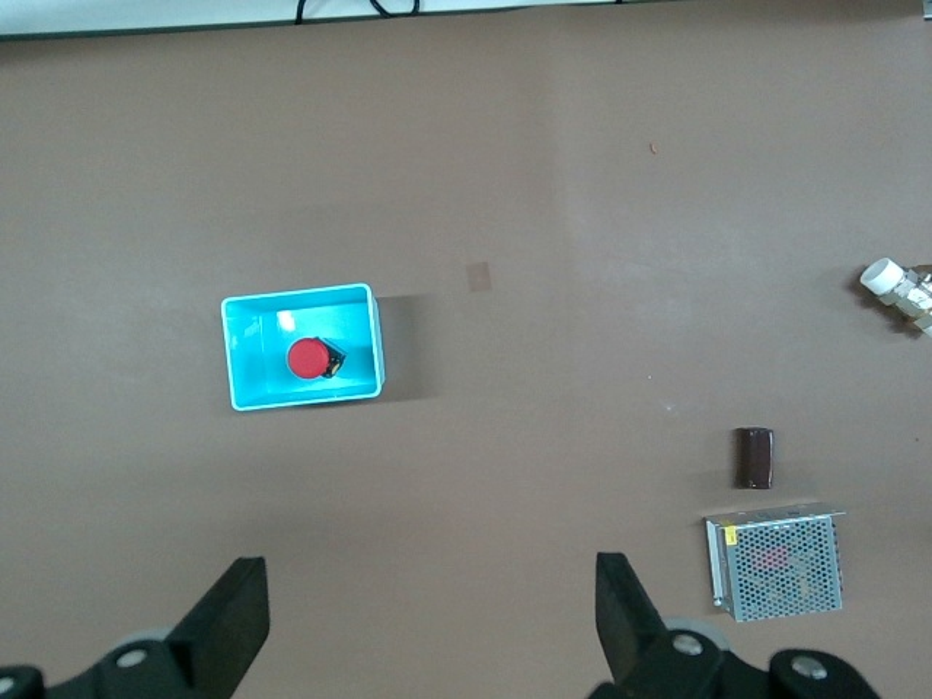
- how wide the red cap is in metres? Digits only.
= 0.039
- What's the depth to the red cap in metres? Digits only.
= 0.525
